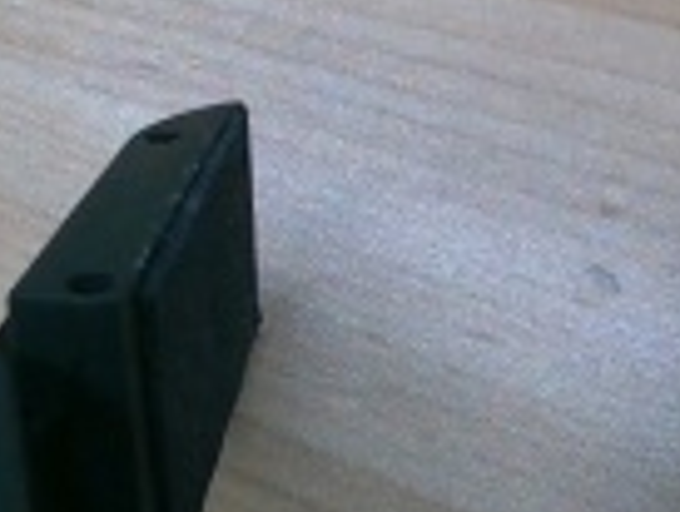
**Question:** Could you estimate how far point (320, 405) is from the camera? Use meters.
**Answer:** Approximately 0.108 m

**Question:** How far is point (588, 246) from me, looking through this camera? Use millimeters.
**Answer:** Approximately 112 mm

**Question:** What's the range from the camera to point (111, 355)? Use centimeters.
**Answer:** Approximately 6.8 cm

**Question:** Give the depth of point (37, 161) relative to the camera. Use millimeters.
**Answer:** Approximately 122 mm

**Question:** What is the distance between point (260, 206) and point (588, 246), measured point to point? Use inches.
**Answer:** Approximately 1.4 in

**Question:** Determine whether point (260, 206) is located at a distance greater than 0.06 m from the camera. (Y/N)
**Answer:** Y

